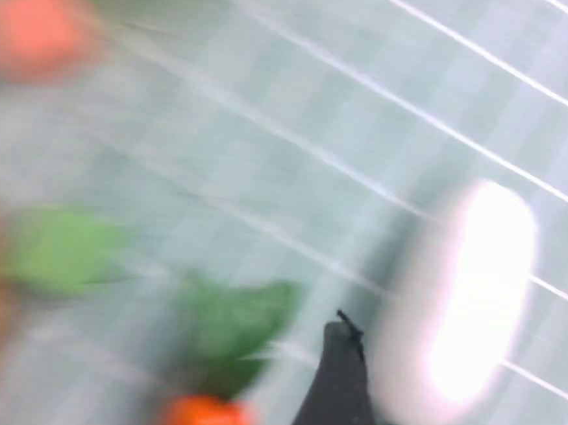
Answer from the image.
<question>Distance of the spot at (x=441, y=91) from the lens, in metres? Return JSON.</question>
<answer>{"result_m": 0.328}</answer>
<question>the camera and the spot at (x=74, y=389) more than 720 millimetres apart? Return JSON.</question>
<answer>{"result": false}</answer>
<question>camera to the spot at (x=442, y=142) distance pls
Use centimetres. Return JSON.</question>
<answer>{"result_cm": 32.3}</answer>
